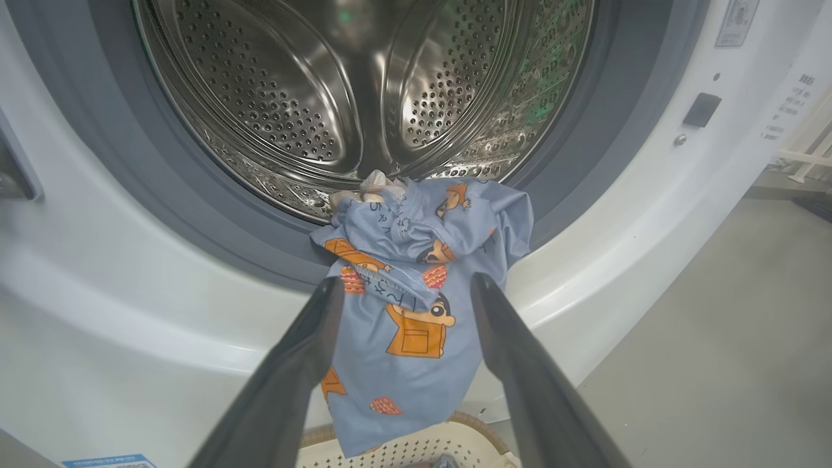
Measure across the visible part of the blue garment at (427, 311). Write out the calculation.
Physical size ~ 16.9 cm
Endpoints: (419, 182), (435, 423)
Size in the image = sqrt((435 - 419)**2 + (423 - 182)**2) = 242 px
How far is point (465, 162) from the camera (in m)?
0.553
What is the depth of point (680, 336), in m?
0.669
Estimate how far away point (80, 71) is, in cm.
12.2
